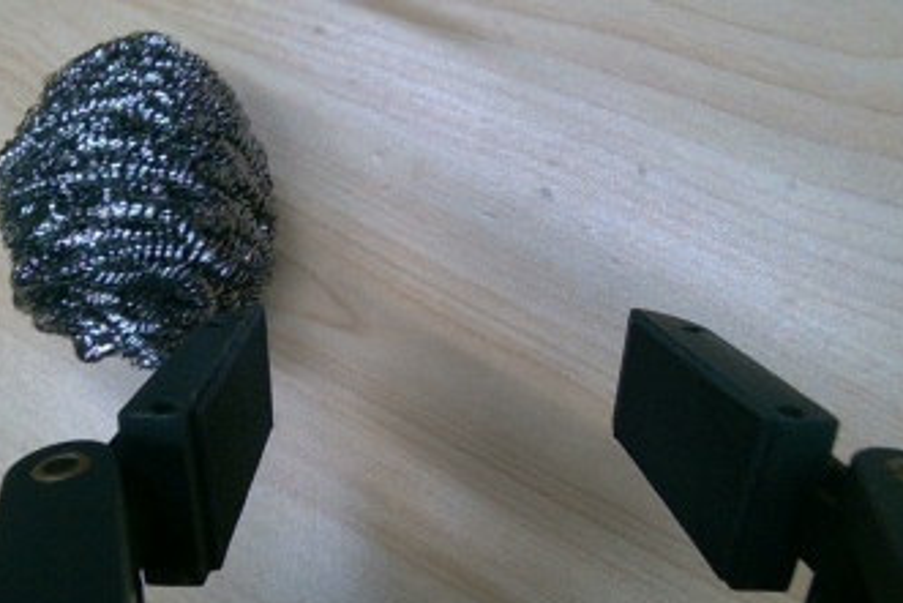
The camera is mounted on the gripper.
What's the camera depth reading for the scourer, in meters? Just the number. 0.10
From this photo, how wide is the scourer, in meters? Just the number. 0.05
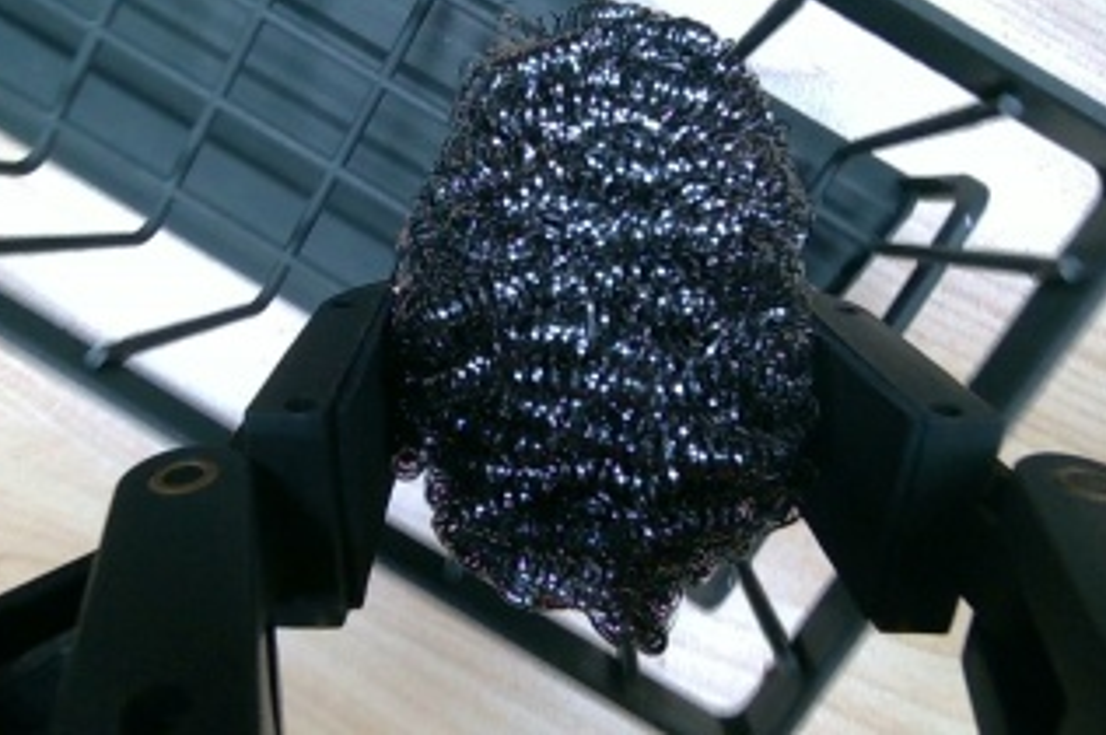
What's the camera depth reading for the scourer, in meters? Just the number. 0.07
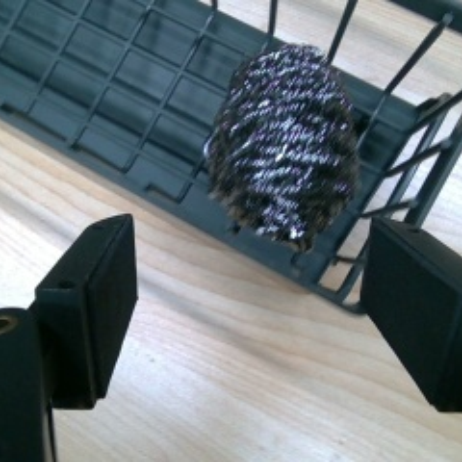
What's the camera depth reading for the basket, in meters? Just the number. 0.20
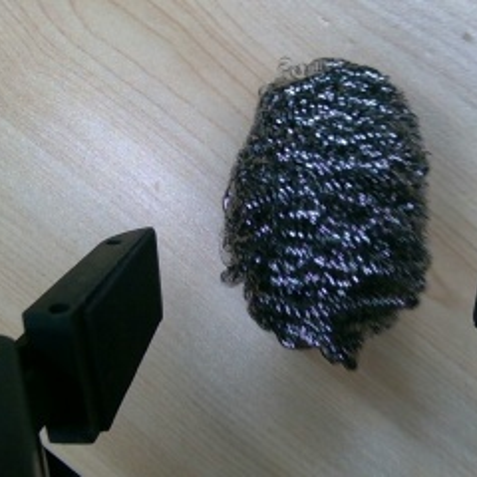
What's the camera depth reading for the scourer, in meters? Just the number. 0.09
